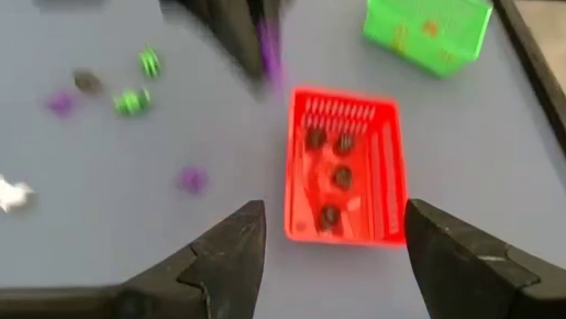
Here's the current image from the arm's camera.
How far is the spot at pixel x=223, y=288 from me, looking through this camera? 2.6 inches.
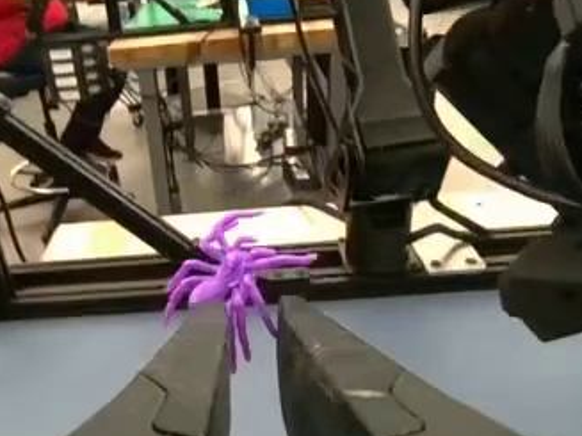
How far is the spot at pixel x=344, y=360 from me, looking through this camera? 3.1 inches.
